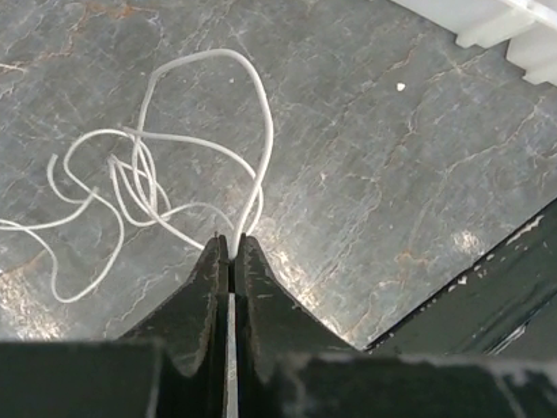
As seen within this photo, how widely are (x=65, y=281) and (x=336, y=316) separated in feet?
0.626

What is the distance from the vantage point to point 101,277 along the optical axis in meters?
0.343

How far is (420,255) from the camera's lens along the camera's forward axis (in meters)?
0.421

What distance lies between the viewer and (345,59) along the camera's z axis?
1.333 ft

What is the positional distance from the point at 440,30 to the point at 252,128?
18.2cm

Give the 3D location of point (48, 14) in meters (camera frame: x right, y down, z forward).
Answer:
(-0.153, -0.130, 0.338)

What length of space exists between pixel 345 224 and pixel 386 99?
0.103m

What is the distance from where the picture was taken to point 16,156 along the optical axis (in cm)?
32.9

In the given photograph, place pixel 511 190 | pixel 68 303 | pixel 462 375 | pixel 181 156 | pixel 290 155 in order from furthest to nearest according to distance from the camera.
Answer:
pixel 511 190 > pixel 290 155 > pixel 181 156 > pixel 68 303 > pixel 462 375

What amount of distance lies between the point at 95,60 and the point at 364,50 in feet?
0.662

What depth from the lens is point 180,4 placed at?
36.6 cm

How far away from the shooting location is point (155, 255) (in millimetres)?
356

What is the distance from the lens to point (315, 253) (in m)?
0.393

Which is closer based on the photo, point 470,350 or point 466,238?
point 470,350

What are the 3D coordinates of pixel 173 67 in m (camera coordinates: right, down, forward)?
(-0.073, -0.099, 0.362)

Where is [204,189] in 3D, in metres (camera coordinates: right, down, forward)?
(-0.052, -0.014, 0.368)

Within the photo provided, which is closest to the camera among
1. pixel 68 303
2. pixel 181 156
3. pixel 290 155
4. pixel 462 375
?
pixel 462 375

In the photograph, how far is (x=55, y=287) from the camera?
335 millimetres

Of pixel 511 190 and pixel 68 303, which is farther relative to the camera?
pixel 511 190

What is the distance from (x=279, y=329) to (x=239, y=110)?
1.006ft

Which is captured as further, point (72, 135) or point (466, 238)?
point (466, 238)

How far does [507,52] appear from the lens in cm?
45.4

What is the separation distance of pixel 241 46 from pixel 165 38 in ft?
0.181
